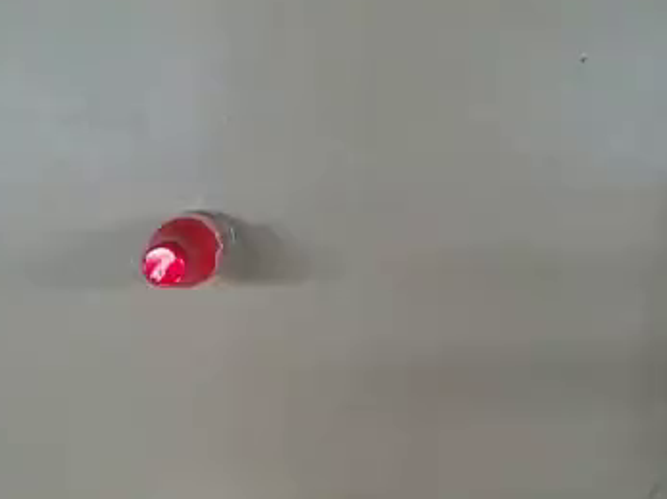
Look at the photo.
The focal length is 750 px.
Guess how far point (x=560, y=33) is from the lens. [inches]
About 25.1 inches
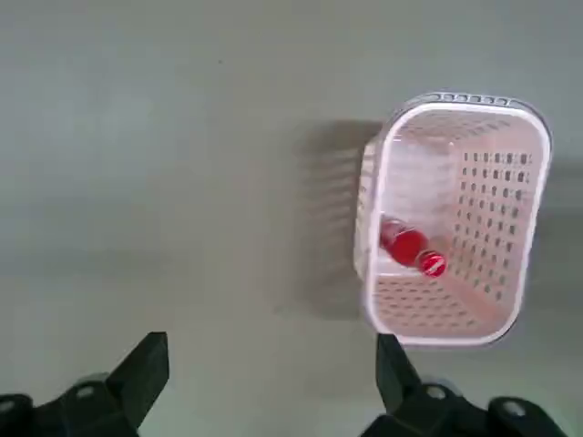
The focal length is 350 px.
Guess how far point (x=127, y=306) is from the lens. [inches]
About 22.7 inches
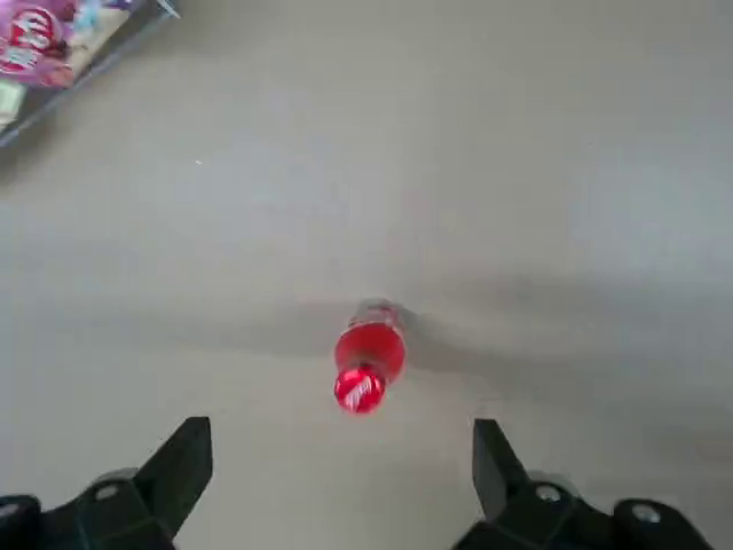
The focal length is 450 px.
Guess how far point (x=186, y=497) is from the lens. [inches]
About 4.8 inches
